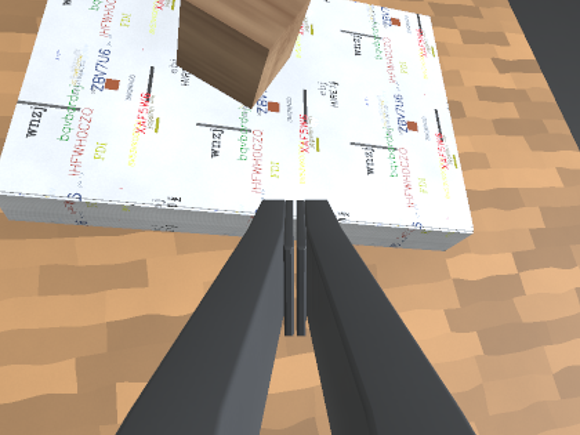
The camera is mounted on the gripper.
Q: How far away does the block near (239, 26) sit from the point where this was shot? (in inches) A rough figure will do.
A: 8 in
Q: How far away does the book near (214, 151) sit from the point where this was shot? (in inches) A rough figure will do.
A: 9 in
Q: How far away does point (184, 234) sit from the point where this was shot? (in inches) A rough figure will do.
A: 9 in
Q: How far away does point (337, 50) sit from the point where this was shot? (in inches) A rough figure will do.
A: 11 in
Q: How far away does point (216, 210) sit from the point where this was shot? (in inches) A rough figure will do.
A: 8 in
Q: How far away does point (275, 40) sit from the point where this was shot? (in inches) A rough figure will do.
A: 8 in
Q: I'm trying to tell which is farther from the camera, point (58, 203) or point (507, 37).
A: point (507, 37)
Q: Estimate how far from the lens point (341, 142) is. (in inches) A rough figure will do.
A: 10 in
